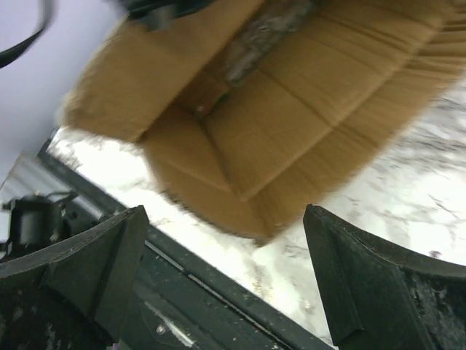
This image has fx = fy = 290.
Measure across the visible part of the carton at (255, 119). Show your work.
True span: about 23.8 cm
Edge pixels: (65, 119), (412, 119)
Apparent span = 412 - 65 = 347 px
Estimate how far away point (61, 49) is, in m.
0.571
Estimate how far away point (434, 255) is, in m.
0.294
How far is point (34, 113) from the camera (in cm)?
58.0
